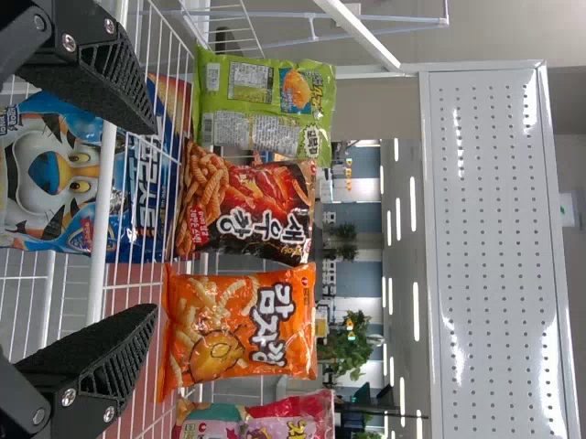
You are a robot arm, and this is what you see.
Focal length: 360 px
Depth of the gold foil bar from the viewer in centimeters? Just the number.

Gold foil bar not found.

Find the black bag. Give the pixel, then the depth in centimeters.

(x=248, y=202), 48.5 centimeters

